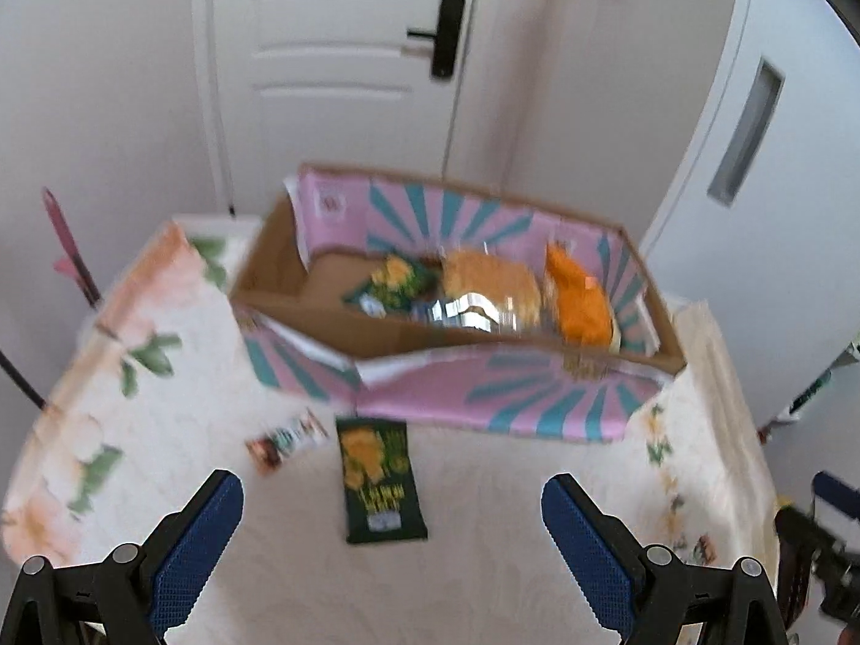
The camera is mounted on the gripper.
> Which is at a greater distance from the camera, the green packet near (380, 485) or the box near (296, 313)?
The green packet.
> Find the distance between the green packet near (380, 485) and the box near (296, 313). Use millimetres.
~124 millimetres.
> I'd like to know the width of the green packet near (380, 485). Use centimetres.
~4.7 centimetres.
